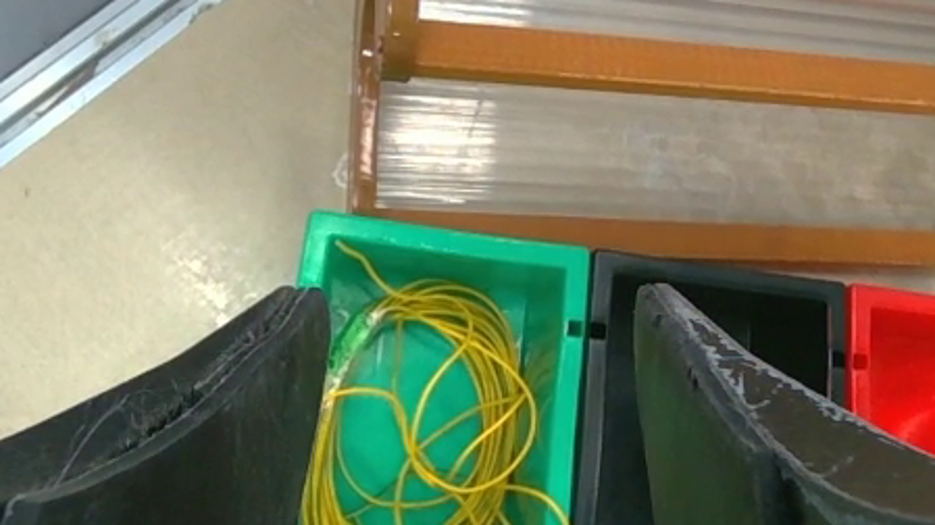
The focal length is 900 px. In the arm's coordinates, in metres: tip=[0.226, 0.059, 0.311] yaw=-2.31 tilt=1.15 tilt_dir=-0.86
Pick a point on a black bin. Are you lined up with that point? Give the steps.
Black bin: at (786, 313)
Where the gripper would land if lowered vertically: (344, 388)
Gap right in the picture: about 0.198 m
Gap up in the picture: about 0.033 m
Picture right, in the arm's axes = (cos(yaw), sin(yaw)) = (cos(-2.31), sin(-2.31)) = (-0.674, -0.739)
Picture up, in the arm's axes = (-sin(yaw), cos(yaw)) = (0.739, -0.674)
Move = gap right * picture right + gap up * picture up = 0.198 * (-0.674, -0.739) + 0.033 * (0.739, -0.674) = (-0.109, -0.169) m
Target = tip + move = (0.226, 0.059) + (-0.109, -0.169) = (0.117, -0.110) m
Distance to move = sqrt((-0.109)^2 + (-0.169)^2) = 0.201 m
Lined up (within 0.02 m)? 0.201 >= 0.02, so no
